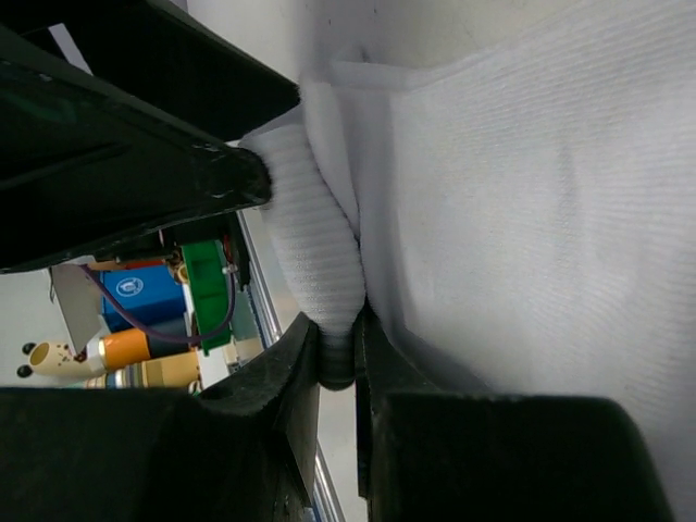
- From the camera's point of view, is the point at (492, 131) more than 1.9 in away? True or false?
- true
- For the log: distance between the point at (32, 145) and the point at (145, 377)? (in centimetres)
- 235.2 cm
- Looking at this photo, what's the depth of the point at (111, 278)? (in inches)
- 85.7 in
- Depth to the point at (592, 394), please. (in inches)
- 2.8 in
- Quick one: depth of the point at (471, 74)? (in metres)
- 0.083 m
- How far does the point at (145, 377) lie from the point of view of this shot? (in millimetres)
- 2143 mm
